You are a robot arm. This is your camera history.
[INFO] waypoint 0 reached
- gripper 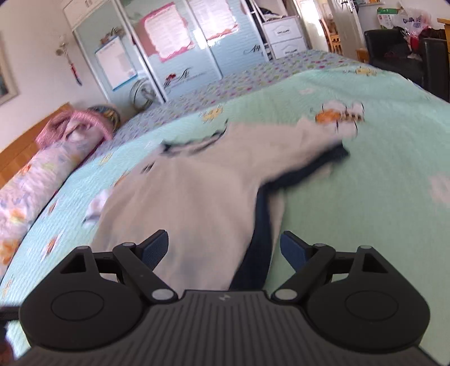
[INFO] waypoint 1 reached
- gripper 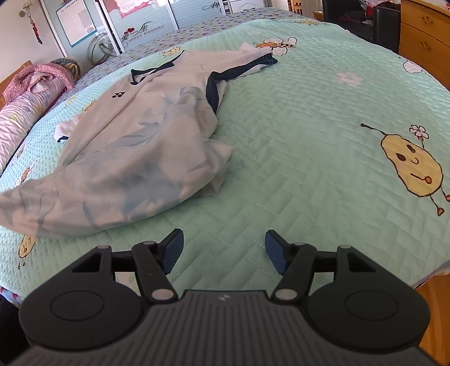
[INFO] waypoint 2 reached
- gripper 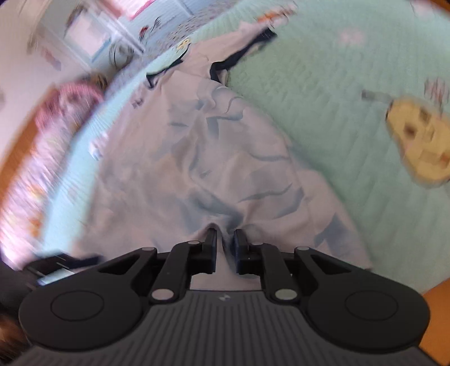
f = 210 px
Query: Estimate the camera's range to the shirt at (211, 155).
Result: around 20.8 cm
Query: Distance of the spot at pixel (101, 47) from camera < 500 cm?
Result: yes
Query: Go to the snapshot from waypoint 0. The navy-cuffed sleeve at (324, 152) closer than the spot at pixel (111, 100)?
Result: yes
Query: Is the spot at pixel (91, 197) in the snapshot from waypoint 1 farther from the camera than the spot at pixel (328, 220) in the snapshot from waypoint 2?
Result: yes
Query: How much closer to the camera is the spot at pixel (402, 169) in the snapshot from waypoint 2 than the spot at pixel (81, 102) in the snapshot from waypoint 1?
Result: 55.7 cm
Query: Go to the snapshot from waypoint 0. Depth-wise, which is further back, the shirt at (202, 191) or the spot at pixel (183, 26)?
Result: the spot at pixel (183, 26)
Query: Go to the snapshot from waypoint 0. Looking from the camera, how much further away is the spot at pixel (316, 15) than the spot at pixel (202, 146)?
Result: around 225.0 cm
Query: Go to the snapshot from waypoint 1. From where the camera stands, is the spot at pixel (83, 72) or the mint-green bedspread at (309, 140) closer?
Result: the mint-green bedspread at (309, 140)
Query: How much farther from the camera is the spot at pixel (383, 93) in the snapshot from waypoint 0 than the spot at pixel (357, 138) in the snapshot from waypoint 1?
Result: 17.3 cm
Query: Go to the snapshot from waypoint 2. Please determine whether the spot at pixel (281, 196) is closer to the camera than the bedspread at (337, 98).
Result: yes
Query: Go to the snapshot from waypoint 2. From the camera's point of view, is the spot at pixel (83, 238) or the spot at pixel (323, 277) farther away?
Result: the spot at pixel (83, 238)
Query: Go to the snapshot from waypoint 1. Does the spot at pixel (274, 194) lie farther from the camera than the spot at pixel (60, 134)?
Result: no
